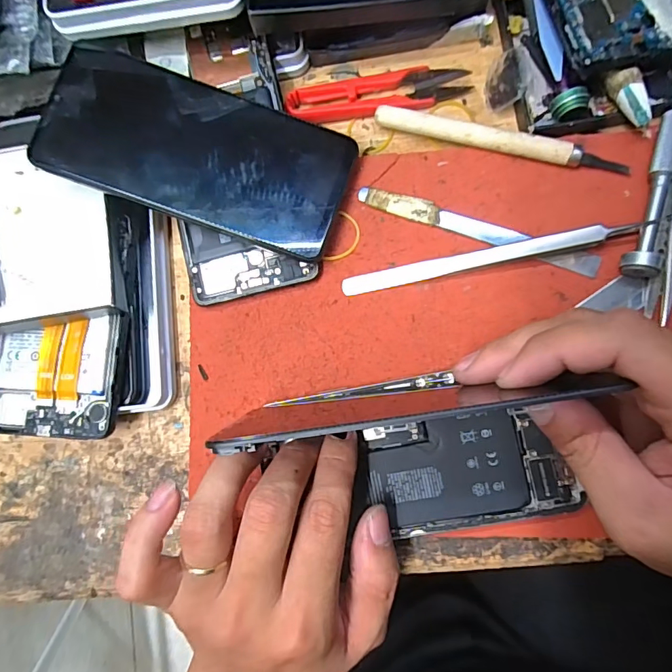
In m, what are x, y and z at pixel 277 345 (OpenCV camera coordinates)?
(-0.032, 0.005, 0.247)

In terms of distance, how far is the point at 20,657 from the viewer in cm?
96.5

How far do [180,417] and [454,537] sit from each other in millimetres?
162

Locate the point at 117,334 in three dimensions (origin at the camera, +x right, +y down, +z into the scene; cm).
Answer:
(-11.9, -0.1, 24.2)

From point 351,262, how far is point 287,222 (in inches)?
1.62

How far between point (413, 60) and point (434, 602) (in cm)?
39.9

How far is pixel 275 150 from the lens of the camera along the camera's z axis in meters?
0.23

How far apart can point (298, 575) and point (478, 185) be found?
8.28 inches

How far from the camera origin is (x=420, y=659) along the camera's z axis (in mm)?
344

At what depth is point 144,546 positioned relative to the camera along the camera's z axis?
0.18m

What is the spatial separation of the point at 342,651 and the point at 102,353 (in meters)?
0.19

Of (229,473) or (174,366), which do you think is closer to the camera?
(229,473)

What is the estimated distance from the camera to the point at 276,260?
24.3 cm

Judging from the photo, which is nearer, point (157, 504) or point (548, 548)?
point (157, 504)

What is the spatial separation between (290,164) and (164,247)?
88 mm

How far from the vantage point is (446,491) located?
0.727 ft

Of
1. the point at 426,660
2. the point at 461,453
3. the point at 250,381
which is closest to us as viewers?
the point at 461,453

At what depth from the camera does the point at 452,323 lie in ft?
0.78

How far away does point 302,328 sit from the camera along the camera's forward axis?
24.5 cm

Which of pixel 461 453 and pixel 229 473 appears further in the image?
pixel 461 453

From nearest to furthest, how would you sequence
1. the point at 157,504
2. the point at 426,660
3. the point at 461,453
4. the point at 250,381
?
the point at 157,504, the point at 461,453, the point at 250,381, the point at 426,660

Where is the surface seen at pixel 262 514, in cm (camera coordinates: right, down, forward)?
(-3.0, 7.2, 18.0)

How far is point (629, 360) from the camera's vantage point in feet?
0.47
